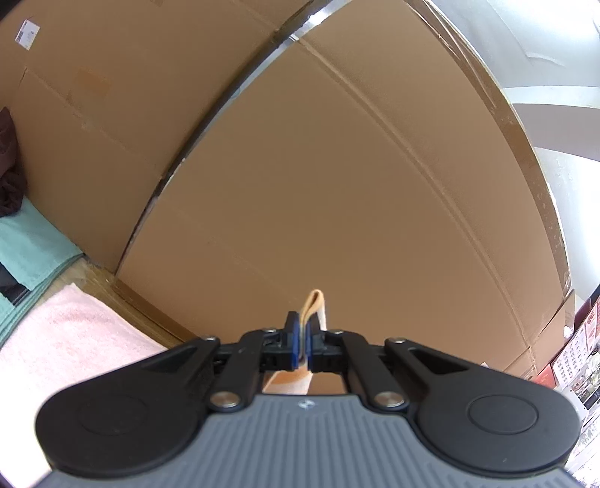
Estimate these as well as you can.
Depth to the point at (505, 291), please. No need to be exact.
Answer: roughly 36 centimeters
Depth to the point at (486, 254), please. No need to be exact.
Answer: roughly 33 centimeters
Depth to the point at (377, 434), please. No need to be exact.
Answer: roughly 5 centimeters
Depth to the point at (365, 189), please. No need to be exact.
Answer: roughly 28 centimeters
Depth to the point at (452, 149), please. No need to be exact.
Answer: roughly 27 centimeters
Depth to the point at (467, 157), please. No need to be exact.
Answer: roughly 27 centimeters
